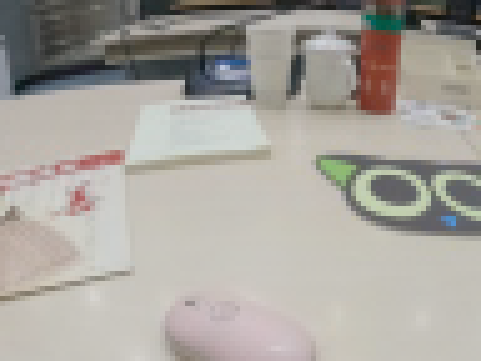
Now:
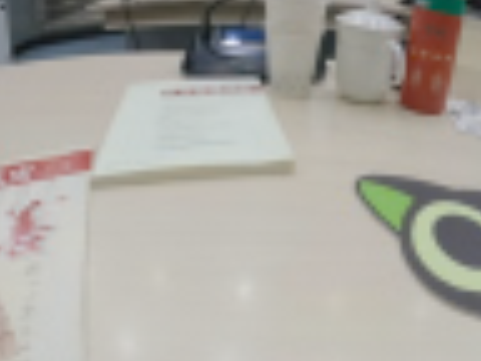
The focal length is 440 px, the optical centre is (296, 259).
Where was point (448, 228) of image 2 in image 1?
[381, 183]
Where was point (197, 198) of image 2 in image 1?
[203, 174]
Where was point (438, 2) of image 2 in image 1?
[380, 24]
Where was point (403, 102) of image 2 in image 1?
[360, 106]
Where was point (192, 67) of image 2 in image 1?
[192, 90]
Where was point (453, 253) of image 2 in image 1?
[382, 197]
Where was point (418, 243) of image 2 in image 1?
[357, 193]
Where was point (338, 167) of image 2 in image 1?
[305, 152]
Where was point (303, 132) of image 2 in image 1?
[279, 131]
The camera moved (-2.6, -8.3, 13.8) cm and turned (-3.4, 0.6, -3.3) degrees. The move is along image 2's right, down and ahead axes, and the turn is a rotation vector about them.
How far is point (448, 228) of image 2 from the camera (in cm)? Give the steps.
In image 1: (381, 183)
Lens distortion: too large to triangulate
Depth: about 33.5 cm
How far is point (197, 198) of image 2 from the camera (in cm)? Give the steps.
In image 1: (203, 174)
Lens distortion: small
Without the rotation = (203, 174) rotated by (3.4, -0.6, 3.3) degrees = (203, 141)
Parallax in y = 141 - 198 = -57 px
Pixels from centre = 141 - 259 = -118 px
Depth = (focal length * move down - pixels from centre * move ahead) / parallax = (440 * (-8.3) - (-118) * 13.8) / (-57) = (-3652 - (-1628.4)) / (-57) = -2023.6 / (-57) = 35.5 cm
